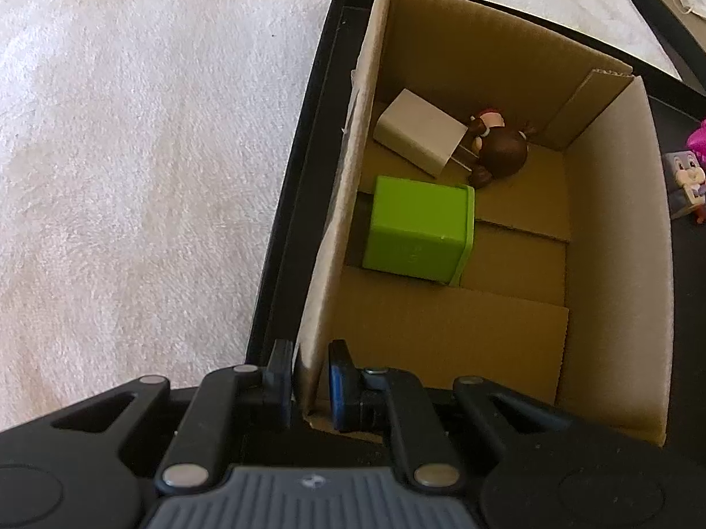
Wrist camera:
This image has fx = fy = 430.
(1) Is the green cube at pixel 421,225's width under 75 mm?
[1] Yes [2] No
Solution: [1] Yes
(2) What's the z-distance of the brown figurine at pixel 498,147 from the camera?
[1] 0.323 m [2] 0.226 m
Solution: [2] 0.226 m
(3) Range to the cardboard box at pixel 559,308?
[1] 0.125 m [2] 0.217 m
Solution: [2] 0.217 m
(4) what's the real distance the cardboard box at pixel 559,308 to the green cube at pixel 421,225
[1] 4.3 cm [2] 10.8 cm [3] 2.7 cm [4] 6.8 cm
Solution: [2] 10.8 cm
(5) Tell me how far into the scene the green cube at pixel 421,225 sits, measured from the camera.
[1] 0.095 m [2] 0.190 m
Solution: [2] 0.190 m
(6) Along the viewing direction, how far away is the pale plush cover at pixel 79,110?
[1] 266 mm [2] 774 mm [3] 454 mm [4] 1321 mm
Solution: [1] 266 mm
